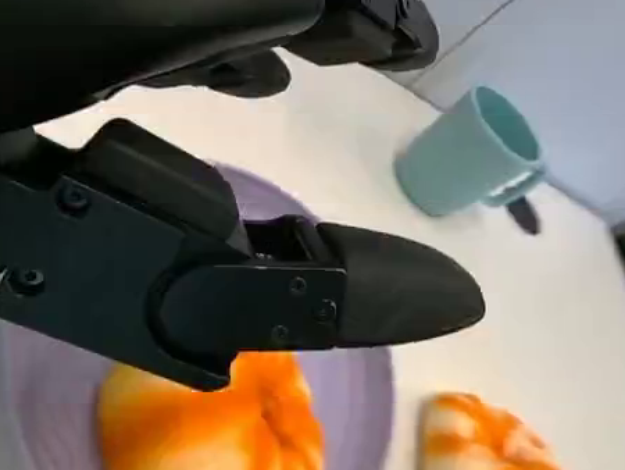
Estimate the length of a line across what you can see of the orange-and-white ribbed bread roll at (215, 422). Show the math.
Physical span ≈ 9.8 cm
Opposite edges: (97, 422), (317, 422)
Apparent span = 317 − 97 = 220 px
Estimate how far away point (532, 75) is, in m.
0.548
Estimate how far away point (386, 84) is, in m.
0.553
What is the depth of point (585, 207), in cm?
71.4
